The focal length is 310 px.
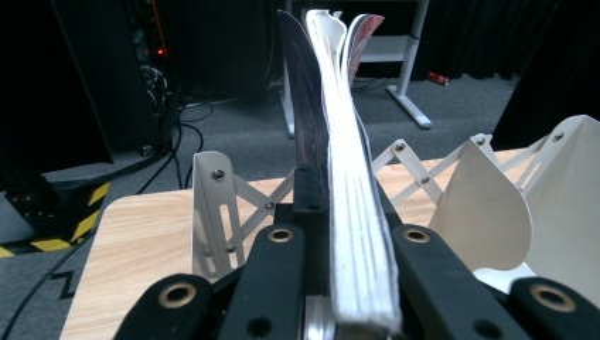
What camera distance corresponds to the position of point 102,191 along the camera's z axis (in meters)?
1.223

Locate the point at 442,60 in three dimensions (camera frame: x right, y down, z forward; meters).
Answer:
(1.005, -0.783, 2.168)

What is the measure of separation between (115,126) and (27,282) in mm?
652

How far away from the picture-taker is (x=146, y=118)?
1.326 m

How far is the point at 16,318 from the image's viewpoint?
869 millimetres

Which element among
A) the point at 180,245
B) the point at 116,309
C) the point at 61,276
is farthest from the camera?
the point at 61,276

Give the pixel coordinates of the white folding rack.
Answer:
(487, 191)

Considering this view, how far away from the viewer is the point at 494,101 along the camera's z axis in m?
1.988

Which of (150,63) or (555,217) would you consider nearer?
(555,217)

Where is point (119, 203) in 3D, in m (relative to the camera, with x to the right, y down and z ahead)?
(-0.237, 0.043, 0.400)

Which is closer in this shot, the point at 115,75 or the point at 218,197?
the point at 218,197

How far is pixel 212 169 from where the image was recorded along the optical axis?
0.735 ft

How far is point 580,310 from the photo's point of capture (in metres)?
0.055

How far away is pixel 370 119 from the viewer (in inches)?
69.15

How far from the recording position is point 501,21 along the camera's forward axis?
2.022 m

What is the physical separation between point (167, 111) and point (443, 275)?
5.459 ft

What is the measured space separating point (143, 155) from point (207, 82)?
561mm

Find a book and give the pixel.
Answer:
(347, 184)

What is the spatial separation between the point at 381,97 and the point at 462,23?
71.9 cm
